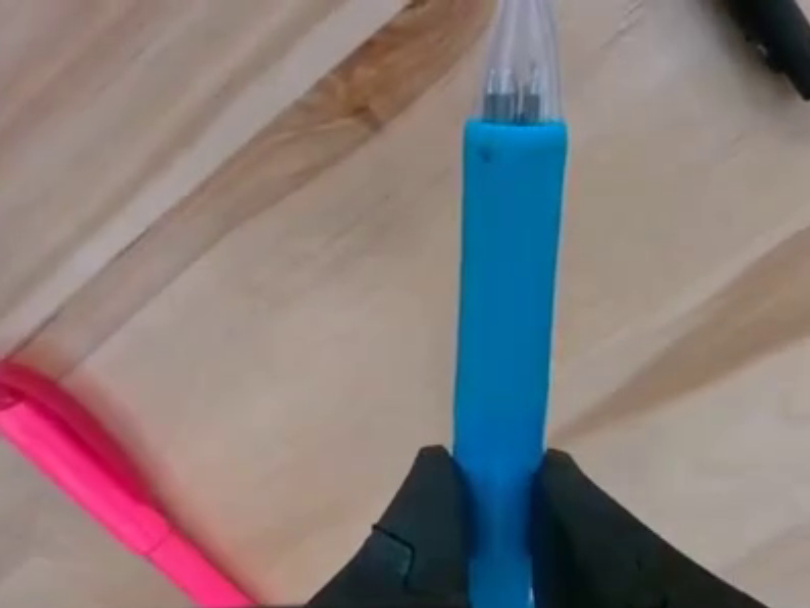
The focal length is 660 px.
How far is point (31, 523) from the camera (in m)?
0.175
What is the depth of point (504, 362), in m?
0.091
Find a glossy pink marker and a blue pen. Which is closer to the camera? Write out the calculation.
Glossy pink marker: pixel (43, 421), depth ≈ 15.6 cm
Blue pen: pixel (515, 141), depth ≈ 8.0 cm
Depths: 8.0 < 15.6
Answer: blue pen
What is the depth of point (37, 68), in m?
0.131
